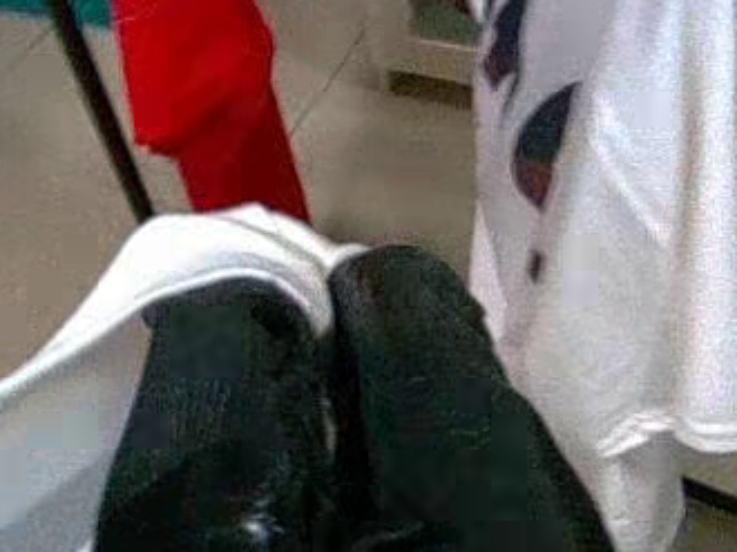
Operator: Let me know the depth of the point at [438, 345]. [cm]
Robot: 7.4
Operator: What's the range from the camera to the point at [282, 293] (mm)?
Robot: 80
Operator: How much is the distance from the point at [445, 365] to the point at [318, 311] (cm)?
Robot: 1.3
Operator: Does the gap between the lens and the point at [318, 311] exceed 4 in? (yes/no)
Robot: no
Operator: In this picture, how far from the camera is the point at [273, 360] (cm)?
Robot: 7.0
